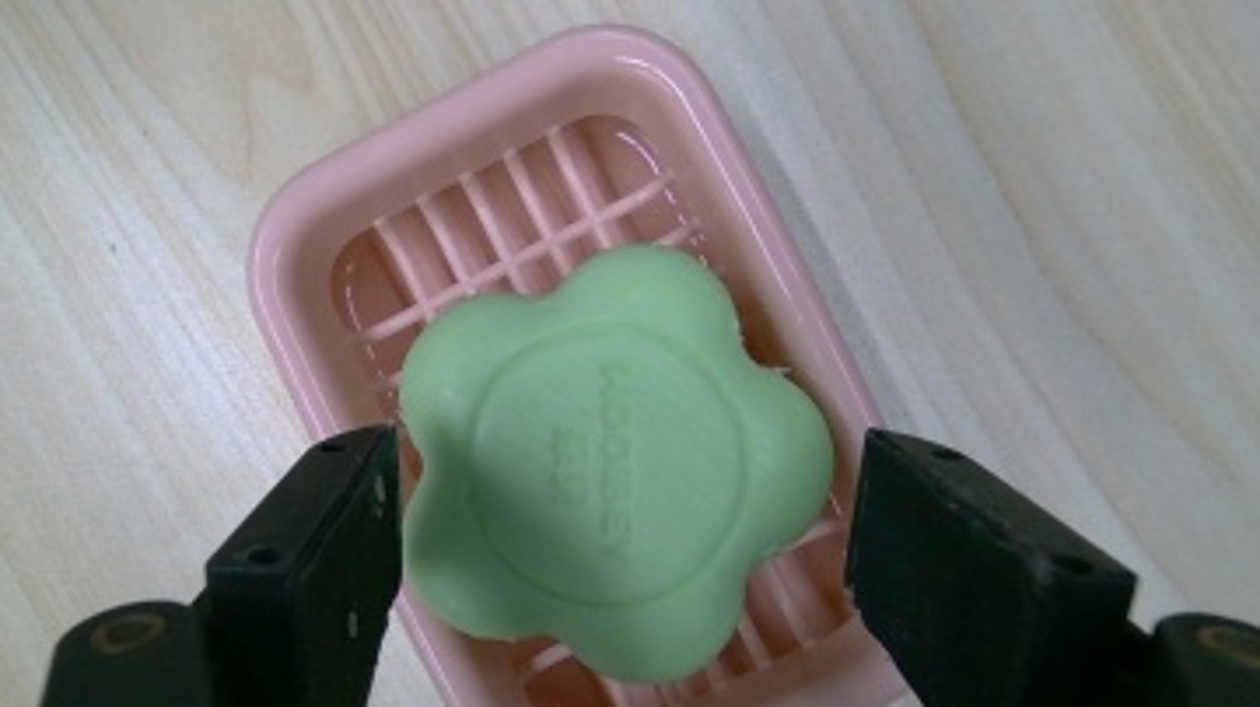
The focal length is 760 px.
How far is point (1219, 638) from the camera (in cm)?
6.1
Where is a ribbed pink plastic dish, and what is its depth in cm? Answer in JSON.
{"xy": [575, 159], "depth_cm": 13.6}
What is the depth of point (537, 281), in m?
0.137
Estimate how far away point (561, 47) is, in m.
0.123
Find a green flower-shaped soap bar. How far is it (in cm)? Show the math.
Location: (628, 453)
Opposite edges: (613, 250), (623, 677)
Apparent span = sqrt((623 - 613)^2 + (677 - 250)^2) = 427 px
Physical span ≈ 6.2 cm
Distance from the camera = focal length * physical span / apparent span = 760 * 6.2 / 427 = 11.0 cm
